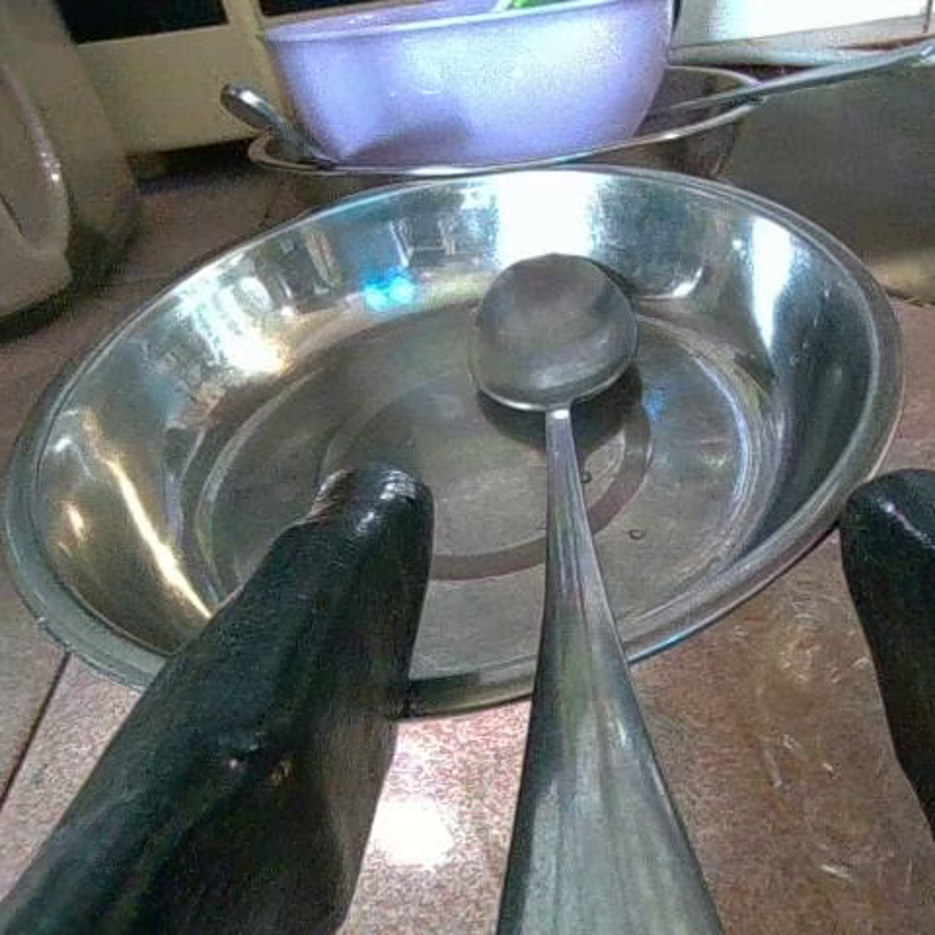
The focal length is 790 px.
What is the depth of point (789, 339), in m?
0.168
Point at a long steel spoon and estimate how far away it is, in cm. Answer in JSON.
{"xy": [556, 392], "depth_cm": 17.2}
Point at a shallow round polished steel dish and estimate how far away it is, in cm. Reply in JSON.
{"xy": [772, 371], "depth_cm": 17.0}
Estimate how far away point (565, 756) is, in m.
0.072
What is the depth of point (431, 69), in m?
0.214
